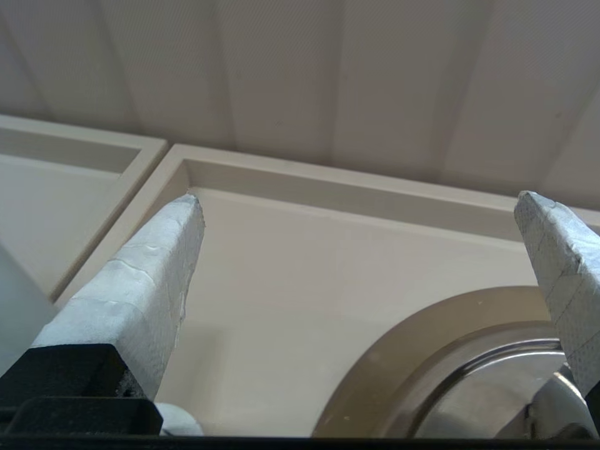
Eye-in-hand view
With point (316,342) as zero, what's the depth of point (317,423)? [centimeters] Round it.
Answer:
-4 centimetres.
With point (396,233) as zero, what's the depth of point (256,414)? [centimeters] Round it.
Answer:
-9 centimetres.
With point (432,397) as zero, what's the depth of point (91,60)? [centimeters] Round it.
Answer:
11 centimetres.
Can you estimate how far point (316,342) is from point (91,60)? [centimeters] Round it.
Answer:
27 centimetres.
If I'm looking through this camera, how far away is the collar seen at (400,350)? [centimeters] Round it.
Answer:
23 centimetres.
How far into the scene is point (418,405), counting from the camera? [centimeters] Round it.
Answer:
21 centimetres.
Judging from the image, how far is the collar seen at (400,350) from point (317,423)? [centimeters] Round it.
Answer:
6 centimetres.
